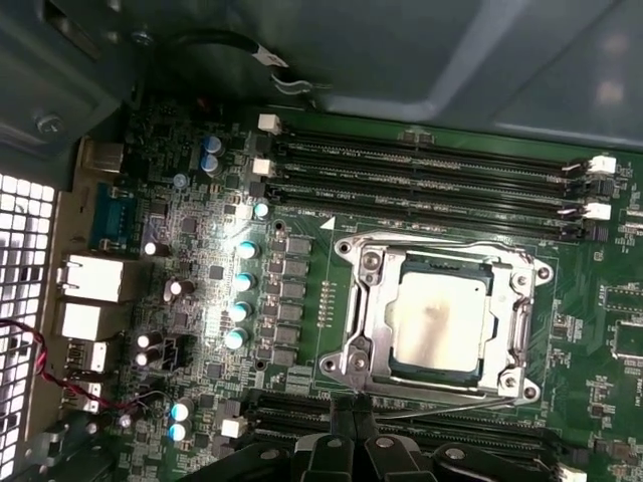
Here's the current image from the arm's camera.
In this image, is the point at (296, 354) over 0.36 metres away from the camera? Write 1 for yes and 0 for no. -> 0
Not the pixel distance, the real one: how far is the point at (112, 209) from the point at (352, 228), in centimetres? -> 11.2 centimetres
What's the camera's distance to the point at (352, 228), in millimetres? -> Approximately 189 millimetres.
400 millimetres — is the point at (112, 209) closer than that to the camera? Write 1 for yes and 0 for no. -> 1
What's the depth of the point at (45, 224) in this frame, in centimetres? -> It's about 15.2 centimetres away.
